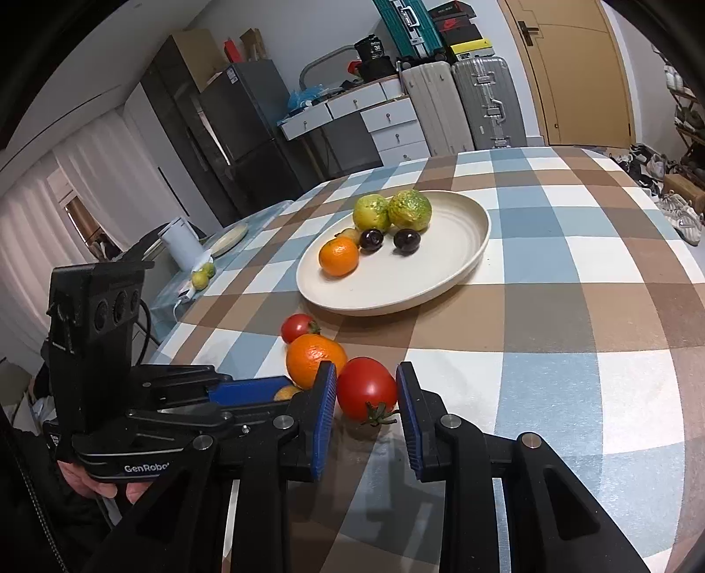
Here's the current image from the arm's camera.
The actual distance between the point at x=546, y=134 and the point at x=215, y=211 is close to 4.40 m.
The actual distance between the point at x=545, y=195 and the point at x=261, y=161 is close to 2.98 m.
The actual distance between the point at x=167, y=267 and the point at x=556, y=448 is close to 1.73 m.
